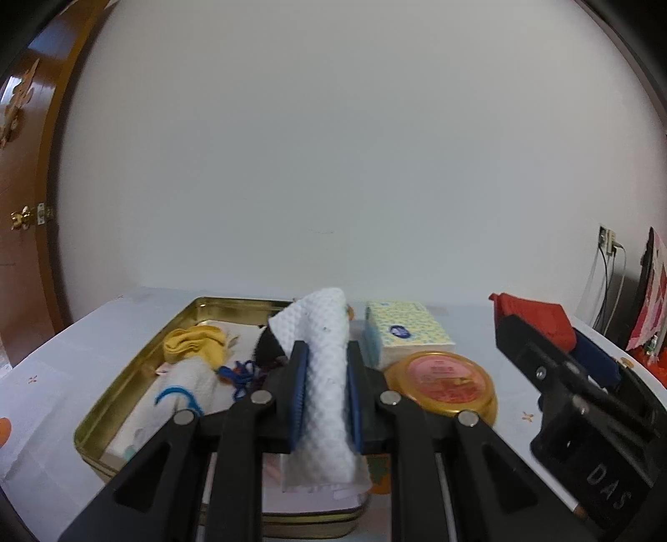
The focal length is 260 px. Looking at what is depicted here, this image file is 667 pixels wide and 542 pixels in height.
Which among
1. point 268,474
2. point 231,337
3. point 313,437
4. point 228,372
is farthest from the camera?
point 231,337

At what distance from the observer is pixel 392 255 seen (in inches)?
18.91

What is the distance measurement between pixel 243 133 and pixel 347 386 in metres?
0.48

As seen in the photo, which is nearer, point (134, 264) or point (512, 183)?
point (512, 183)

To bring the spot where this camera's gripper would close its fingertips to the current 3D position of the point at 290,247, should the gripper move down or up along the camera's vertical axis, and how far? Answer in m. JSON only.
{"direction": "up", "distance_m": 0.107}

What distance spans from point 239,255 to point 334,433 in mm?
451

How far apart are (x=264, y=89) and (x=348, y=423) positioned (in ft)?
1.74

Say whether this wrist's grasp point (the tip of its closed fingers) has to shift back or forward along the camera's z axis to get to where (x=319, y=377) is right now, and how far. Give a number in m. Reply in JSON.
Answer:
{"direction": "back", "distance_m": 0.036}

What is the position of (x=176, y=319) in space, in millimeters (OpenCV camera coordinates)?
(-182, 41, 271)

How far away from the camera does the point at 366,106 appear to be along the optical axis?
1.262 ft

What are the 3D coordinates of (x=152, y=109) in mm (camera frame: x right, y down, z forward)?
(-386, -393, 366)

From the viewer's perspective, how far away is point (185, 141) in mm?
399

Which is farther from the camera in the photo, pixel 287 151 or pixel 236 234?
pixel 236 234

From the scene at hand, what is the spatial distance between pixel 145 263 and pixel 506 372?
2.357ft

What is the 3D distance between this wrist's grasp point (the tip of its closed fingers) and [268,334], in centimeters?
19.0

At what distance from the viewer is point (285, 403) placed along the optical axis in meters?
0.08

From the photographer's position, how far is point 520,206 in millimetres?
438

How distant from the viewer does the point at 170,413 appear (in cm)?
14.1

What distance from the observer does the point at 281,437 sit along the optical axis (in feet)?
0.21

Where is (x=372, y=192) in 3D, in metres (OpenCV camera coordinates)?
(0.085, -0.172, 0.441)

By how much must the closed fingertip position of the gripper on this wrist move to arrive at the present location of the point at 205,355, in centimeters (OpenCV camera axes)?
(-11.8, 3.3, 9.5)

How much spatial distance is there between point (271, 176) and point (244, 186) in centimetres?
5.4

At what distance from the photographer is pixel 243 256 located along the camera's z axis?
47.9 cm

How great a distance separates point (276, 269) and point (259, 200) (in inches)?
5.44

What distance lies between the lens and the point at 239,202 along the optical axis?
17.52 inches

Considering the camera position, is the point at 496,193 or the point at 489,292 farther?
the point at 489,292

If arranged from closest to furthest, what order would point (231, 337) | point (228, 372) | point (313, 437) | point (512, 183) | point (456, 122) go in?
point (313, 437) → point (228, 372) → point (231, 337) → point (456, 122) → point (512, 183)
